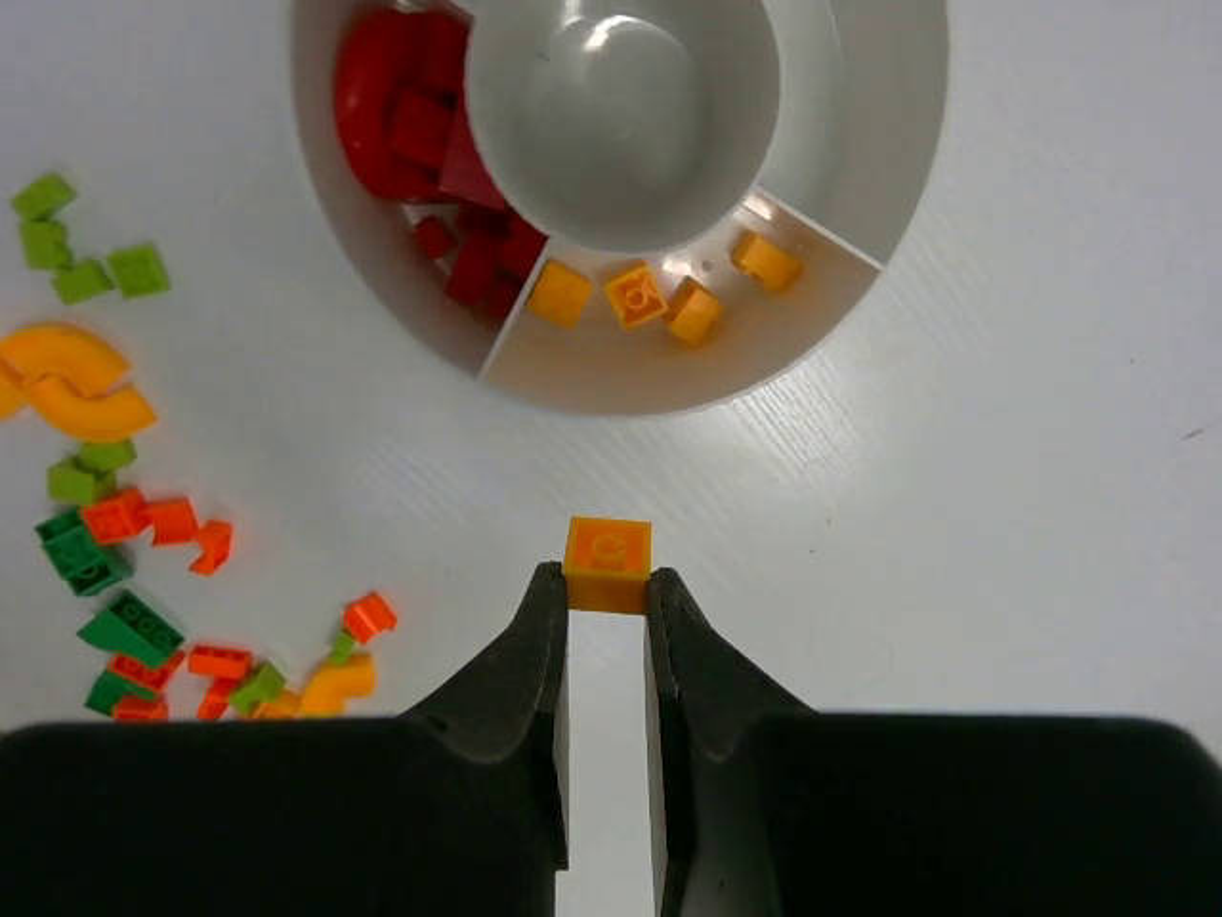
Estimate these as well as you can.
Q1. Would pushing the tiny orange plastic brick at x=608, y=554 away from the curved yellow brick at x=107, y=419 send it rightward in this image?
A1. yes

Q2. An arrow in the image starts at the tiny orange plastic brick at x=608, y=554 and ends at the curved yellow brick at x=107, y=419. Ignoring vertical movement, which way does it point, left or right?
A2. left

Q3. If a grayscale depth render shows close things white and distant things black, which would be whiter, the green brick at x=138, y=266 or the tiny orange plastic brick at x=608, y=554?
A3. the tiny orange plastic brick

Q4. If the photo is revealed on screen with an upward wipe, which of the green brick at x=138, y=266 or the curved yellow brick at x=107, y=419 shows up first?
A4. the curved yellow brick

